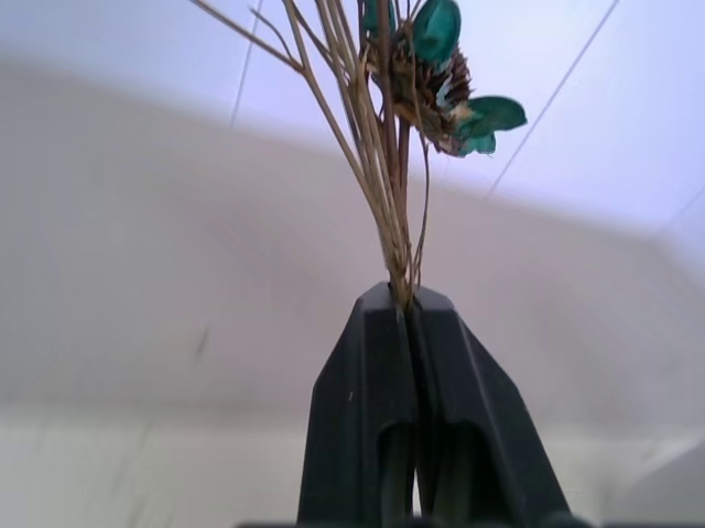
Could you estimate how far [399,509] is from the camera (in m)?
0.07

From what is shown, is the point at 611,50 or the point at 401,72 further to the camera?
the point at 611,50

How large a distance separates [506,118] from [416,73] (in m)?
0.02

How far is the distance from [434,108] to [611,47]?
1.936 ft

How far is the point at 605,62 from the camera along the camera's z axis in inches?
21.58

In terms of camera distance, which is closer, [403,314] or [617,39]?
[403,314]

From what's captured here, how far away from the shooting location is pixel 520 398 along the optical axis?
6.9cm

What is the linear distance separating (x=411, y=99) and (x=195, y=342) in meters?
0.21

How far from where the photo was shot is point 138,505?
19.1 cm

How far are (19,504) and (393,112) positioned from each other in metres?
0.21

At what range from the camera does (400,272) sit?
9.0 centimetres

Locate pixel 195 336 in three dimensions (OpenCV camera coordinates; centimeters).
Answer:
(-9.6, 4.1, 26.3)

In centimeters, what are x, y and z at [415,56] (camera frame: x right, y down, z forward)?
(1.3, -4.4, 9.0)

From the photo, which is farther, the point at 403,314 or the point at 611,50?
the point at 611,50

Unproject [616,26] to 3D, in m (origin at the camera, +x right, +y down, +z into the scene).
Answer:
(0.318, -0.294, 0.518)

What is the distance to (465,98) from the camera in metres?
0.09

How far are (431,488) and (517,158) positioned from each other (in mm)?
634

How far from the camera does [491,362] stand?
2.86 inches

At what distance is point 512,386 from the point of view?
0.07 metres

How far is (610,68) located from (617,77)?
0.02 meters

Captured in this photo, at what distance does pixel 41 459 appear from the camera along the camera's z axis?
19.0 centimetres
